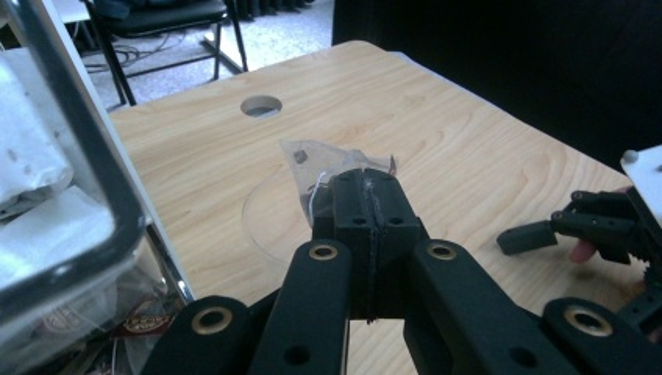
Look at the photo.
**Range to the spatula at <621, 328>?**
I can't find the spatula in this picture.

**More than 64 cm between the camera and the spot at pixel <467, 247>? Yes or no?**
no

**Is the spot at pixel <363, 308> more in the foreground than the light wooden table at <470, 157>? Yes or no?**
yes

